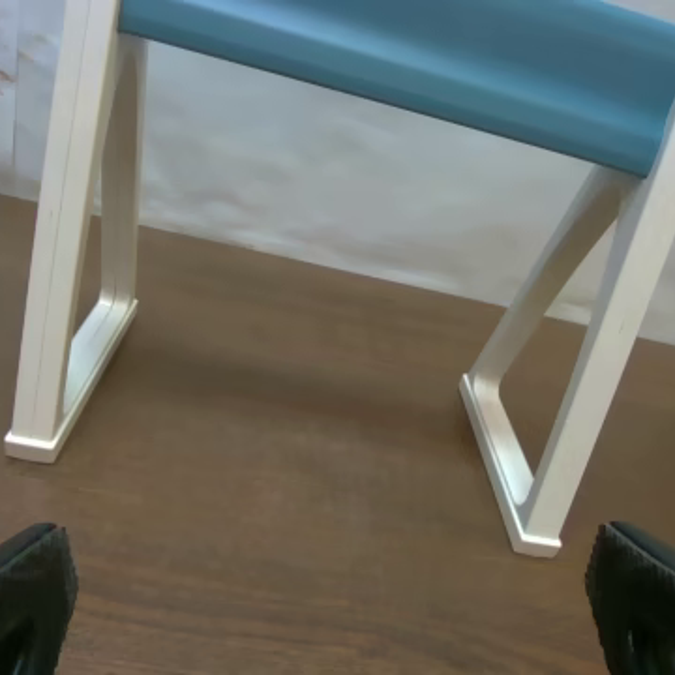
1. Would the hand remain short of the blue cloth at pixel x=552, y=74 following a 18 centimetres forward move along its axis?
Yes
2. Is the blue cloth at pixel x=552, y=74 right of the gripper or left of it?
Right
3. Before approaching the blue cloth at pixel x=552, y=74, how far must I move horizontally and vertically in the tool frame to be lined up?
Right by 9.9 centimetres, then up by 4.9 centimetres
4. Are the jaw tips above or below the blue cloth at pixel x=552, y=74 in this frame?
Below
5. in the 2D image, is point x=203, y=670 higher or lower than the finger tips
Lower
